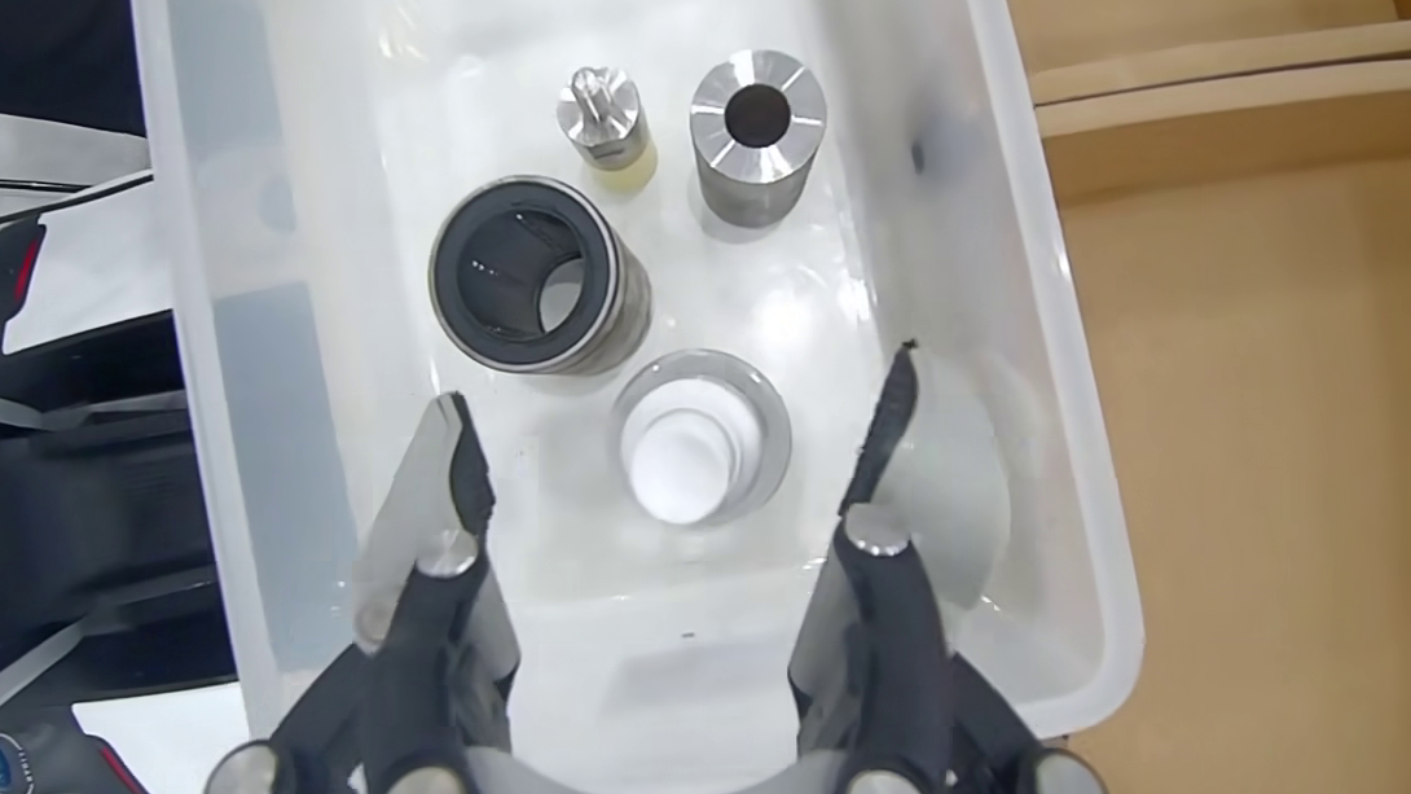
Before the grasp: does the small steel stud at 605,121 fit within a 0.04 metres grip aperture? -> Yes.
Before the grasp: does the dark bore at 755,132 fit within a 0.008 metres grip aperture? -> No.
